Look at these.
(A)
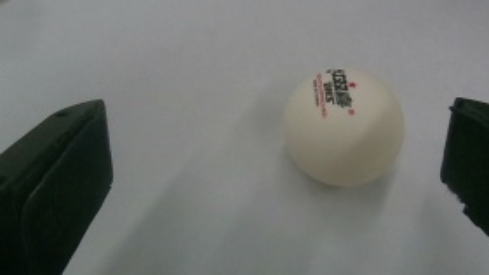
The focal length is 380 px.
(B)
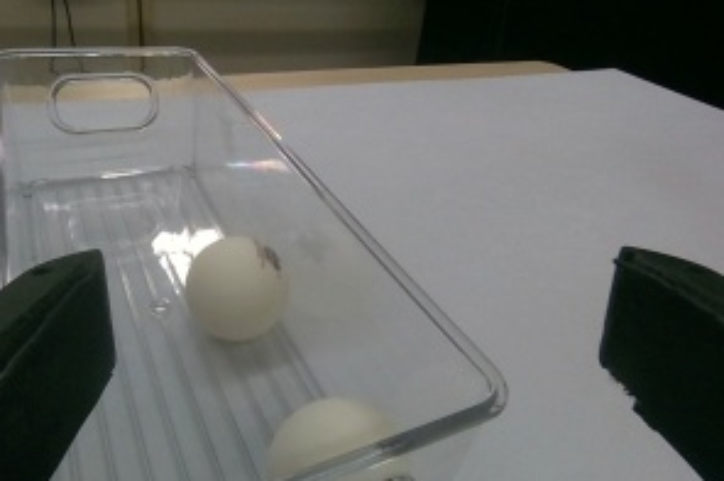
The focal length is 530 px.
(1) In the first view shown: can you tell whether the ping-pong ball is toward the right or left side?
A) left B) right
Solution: B) right
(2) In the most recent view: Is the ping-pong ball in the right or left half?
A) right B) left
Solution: B) left
